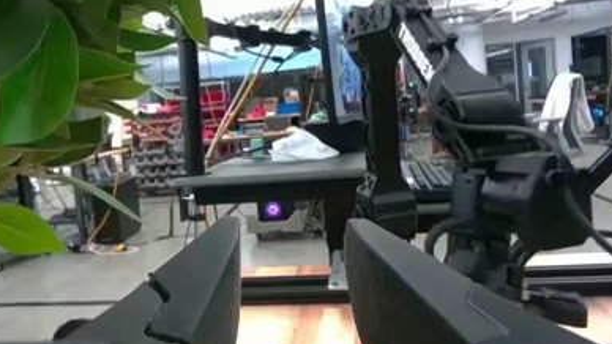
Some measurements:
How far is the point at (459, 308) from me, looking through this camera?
About 7.0 cm
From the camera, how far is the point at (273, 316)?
About 70.5 cm
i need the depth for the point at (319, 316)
About 69.5 cm
